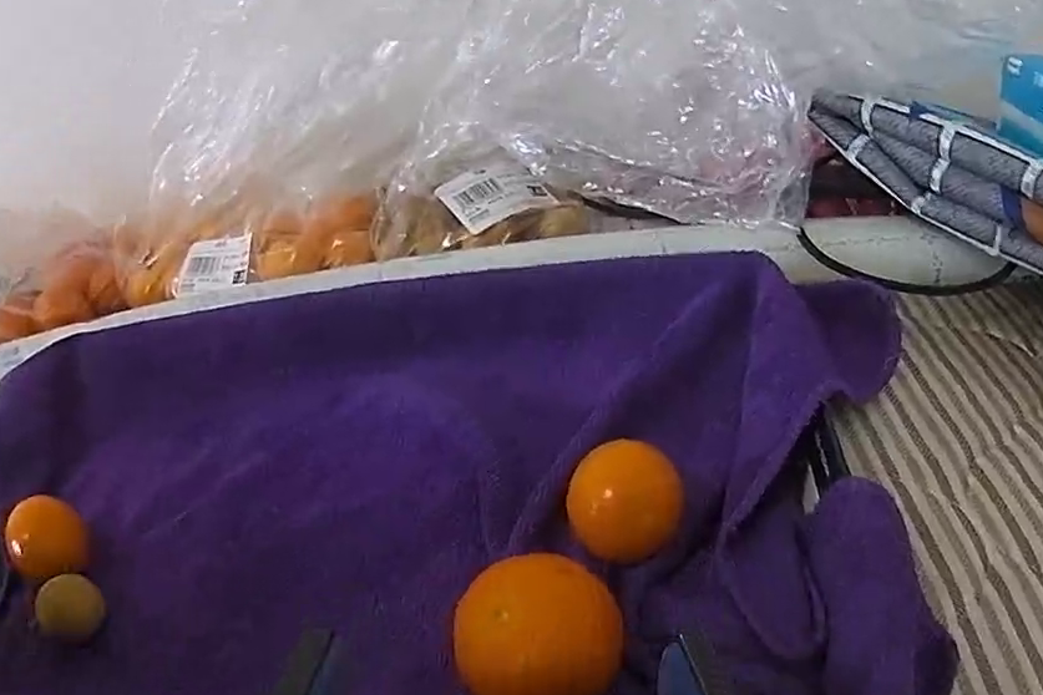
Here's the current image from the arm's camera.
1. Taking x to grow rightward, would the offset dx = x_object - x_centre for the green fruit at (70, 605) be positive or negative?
negative
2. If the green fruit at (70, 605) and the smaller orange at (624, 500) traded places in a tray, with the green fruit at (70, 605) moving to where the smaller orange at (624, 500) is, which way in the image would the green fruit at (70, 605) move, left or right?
right
